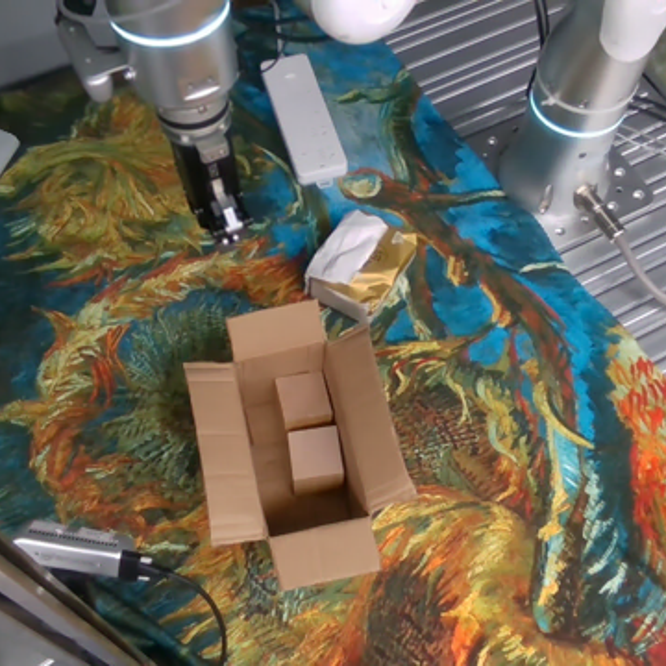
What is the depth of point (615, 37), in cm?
93.0
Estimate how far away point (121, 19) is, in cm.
68.0
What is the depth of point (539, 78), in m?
1.066
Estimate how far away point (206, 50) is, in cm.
71.2
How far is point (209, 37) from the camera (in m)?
0.704
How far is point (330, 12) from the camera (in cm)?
62.4
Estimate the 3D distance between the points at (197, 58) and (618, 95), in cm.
54.9
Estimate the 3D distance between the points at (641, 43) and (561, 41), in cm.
9.1
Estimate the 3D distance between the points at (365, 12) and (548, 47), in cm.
46.7
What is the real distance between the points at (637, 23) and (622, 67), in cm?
7.5
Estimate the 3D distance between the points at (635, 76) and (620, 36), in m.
0.098
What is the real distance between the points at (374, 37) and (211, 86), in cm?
16.1
